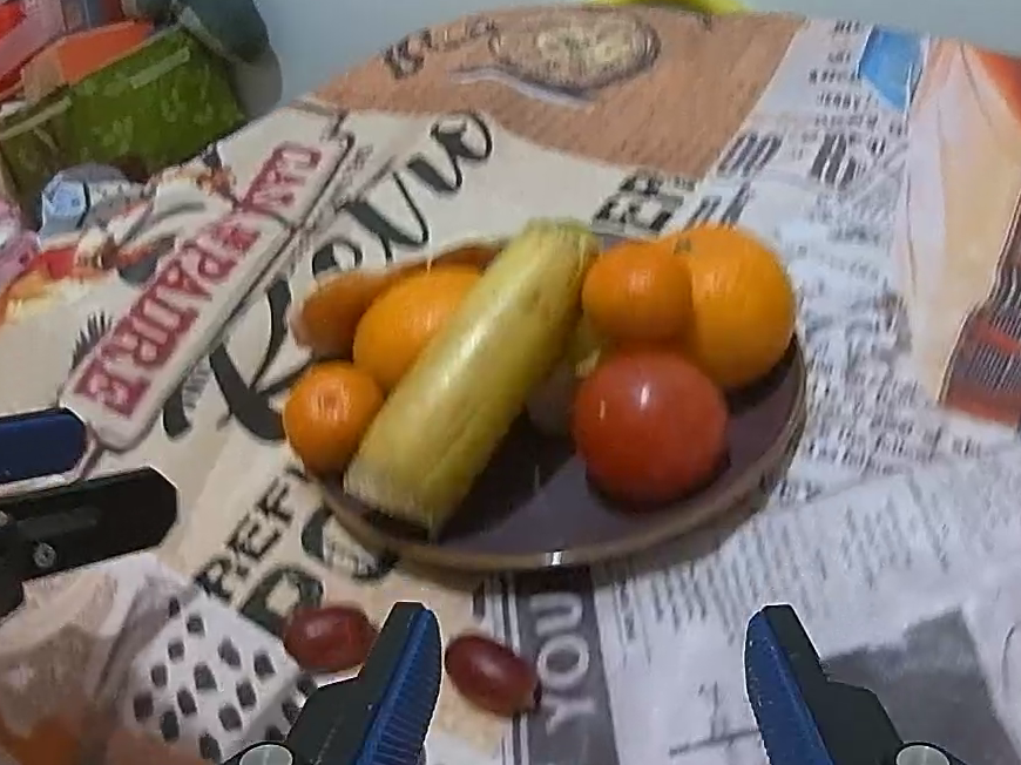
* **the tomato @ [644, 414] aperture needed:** 4.7 cm
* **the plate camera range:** 23.6 cm
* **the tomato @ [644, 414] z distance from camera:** 21.0 cm
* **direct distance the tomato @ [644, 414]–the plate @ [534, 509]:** 5.2 cm
